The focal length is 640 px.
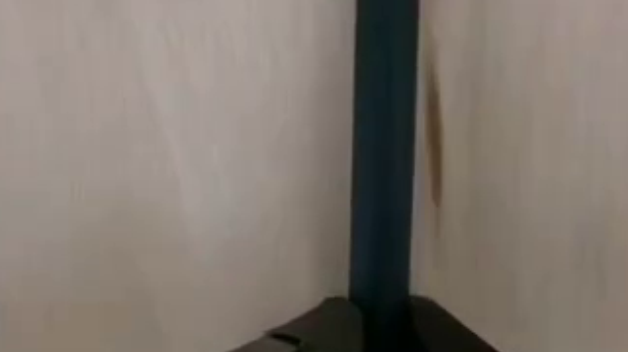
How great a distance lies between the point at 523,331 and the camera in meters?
0.10

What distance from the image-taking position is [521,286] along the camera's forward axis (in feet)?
0.34

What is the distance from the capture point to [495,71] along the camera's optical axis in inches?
4.01

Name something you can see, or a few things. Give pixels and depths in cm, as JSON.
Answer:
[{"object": "black pen", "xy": [384, 96], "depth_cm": 9.6}]

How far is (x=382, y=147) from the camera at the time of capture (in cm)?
9.6

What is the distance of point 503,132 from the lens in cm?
10.3

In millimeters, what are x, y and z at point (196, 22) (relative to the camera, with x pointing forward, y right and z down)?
(103, -19, -24)

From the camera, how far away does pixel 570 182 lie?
4.05 inches

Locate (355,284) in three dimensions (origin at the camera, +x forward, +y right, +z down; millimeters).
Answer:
(98, 6, 17)

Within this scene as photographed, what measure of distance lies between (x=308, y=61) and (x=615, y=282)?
62 mm

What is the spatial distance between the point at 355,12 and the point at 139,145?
0.04 meters

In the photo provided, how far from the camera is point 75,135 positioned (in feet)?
0.34

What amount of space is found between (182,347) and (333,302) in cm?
2.8

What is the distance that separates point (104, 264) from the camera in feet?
0.35
